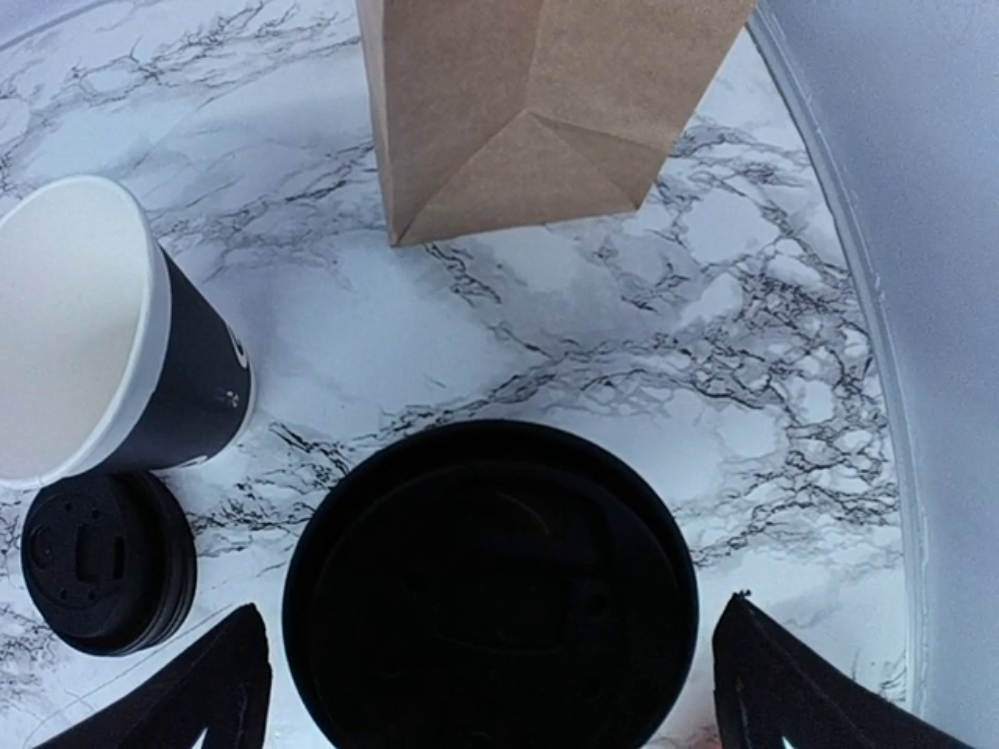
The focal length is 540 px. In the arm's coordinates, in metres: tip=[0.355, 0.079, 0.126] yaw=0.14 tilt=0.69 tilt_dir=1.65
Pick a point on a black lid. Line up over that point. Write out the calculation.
Black lid: pixel (490, 592)
Going straight down, the gripper lands at: (492, 642)
Offset right in the picture ≈ -0.001 m
Offset up in the picture ≈ 0.010 m
Picture right, in the arm's axes = (cos(yaw), sin(yaw)) = (cos(0.14), sin(0.14)) = (0.990, 0.140)
Picture up, in the arm's axes = (-sin(yaw), cos(yaw)) = (-0.140, 0.990)
Move = offset right × picture right + offset up × picture up = -0.001 × (0.990, 0.140) + 0.010 × (-0.140, 0.990) = (-0.002, 0.010) m
Goal = tip + move = (0.355, 0.079) + (-0.002, 0.010) = (0.353, 0.089) m
Length of the move = √((-0.002)² + 0.010²) = 0.010 m
Lined up before moving (within 0.02 m)? 0.010 < 0.02, so yes
